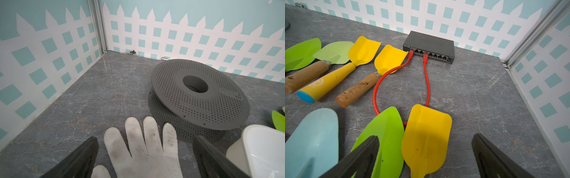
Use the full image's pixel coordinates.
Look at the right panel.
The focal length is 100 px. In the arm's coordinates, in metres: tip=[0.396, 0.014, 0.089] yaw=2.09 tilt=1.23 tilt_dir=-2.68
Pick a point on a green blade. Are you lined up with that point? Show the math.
Green blade: pixel (386, 131)
Spot straight below the gripper: (417, 159)
Offset right in the picture ≈ -0.054 m
Offset up in the picture ≈ 0.033 m
Picture right, in the arm's axes = (cos(yaw), sin(yaw)) = (cos(2.09), sin(2.09)) = (-0.496, 0.868)
Picture up, in the arm's axes = (-sin(yaw), cos(yaw)) = (-0.868, -0.496)
Move = offset right × picture right + offset up × picture up = -0.054 × (-0.496, 0.868) + 0.033 × (-0.868, -0.496) = (-0.002, -0.063) m
Target = tip + move = (0.396, 0.014) + (-0.002, -0.063) = (0.394, -0.049) m
Distance to move = √((-0.002)² + (-0.063)²) = 0.063 m
Lined up (within 0.02 m)? 0.063 ≥ 0.02, so no
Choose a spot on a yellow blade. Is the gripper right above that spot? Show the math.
Yellow blade: pixel (428, 123)
Spot straight below the gripper: (417, 159)
Offset right in the picture ≈ 0.015 m
Offset up in the picture ≈ 0.049 m
Picture right, in the arm's axes = (cos(yaw), sin(yaw)) = (cos(2.09), sin(2.09)) = (-0.496, 0.868)
Picture up, in the arm's axes = (-sin(yaw), cos(yaw)) = (-0.868, -0.496)
Move = offset right × picture right + offset up × picture up = 0.015 × (-0.496, 0.868) + 0.049 × (-0.868, -0.496) = (-0.050, -0.011) m
Target = tip + move = (0.396, 0.014) + (-0.050, -0.011) = (0.346, 0.003) m
Distance to move = √((-0.050)² + (-0.011)²) = 0.051 m
Lined up (within 0.02 m)? 0.051 ≥ 0.02, so no
